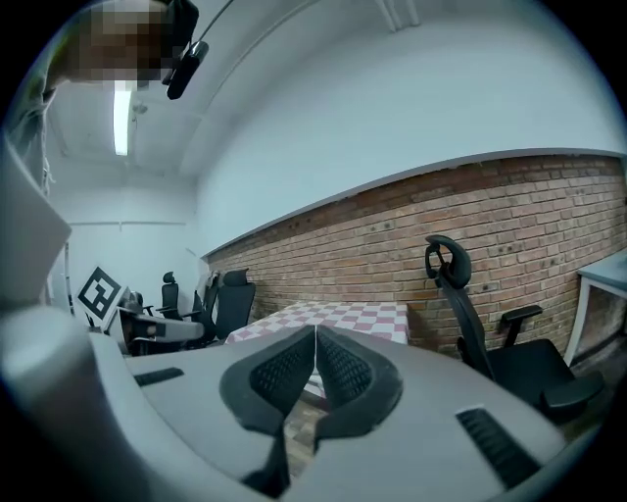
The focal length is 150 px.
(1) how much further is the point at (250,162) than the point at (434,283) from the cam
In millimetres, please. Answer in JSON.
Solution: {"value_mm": 625}
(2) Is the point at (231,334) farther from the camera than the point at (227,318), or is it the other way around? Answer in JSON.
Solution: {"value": "point at (227,318)"}
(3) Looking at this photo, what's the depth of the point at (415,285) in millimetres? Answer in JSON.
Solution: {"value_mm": 712}
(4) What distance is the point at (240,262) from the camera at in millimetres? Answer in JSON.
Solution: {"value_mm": 1724}
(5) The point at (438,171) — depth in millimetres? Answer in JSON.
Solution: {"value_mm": 596}
